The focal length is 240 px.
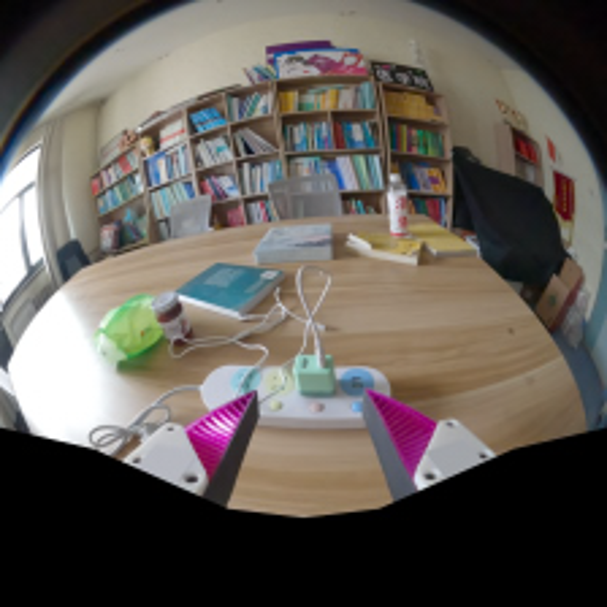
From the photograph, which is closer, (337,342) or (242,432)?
(242,432)

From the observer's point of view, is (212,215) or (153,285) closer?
(153,285)

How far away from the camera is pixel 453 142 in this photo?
1.446 metres

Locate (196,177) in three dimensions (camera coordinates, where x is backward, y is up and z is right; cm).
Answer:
(-170.9, 110.1, -94.4)

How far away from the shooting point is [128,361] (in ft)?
1.201

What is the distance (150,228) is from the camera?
188.4 cm

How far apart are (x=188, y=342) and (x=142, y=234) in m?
2.362

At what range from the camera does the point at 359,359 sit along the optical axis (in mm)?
332

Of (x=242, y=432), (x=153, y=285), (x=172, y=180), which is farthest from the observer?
(x=172, y=180)

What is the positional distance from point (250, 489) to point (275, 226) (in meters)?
0.953

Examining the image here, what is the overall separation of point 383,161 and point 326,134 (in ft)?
1.649

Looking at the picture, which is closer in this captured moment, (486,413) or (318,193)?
(486,413)

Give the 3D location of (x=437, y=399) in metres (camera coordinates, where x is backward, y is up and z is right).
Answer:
(-0.250, -0.124, 0.171)

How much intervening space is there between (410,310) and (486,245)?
1.527 m

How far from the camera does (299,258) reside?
0.624 meters

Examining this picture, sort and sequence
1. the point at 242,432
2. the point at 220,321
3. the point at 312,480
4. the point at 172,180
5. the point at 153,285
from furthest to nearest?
1. the point at 172,180
2. the point at 153,285
3. the point at 220,321
4. the point at 312,480
5. the point at 242,432

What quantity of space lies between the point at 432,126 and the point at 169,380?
236.2 centimetres

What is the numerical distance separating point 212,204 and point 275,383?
205.0 cm

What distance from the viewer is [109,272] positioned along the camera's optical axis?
3.004 ft

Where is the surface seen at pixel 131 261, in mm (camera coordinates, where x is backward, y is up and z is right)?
(-970, 215, -894)

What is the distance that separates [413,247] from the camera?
0.583 meters

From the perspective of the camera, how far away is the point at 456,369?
280 mm

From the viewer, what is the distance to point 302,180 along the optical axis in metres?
1.411
